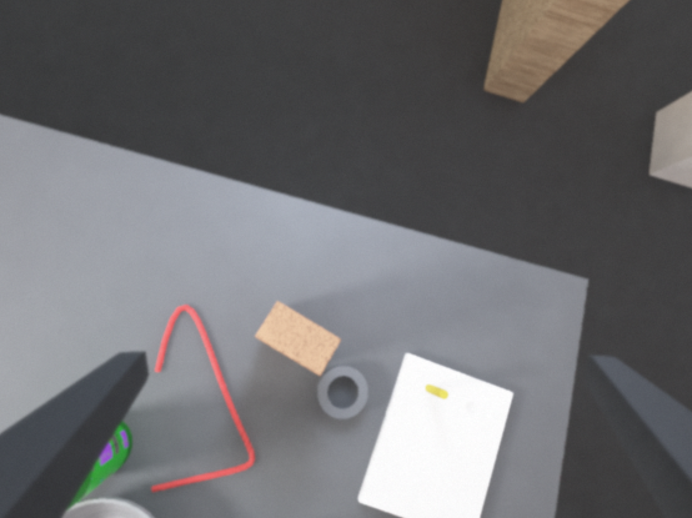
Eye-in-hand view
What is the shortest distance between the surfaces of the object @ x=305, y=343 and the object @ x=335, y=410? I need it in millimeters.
14
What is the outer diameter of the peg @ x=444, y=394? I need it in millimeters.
9
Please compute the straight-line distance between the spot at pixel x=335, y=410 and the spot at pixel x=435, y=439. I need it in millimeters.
110
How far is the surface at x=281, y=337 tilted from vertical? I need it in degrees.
90
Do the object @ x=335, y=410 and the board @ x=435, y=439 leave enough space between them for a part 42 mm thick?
Nope.
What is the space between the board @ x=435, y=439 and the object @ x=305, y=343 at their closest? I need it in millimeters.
84
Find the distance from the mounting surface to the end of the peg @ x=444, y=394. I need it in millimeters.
56
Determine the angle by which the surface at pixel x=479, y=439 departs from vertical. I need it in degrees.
90
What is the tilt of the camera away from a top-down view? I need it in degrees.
10
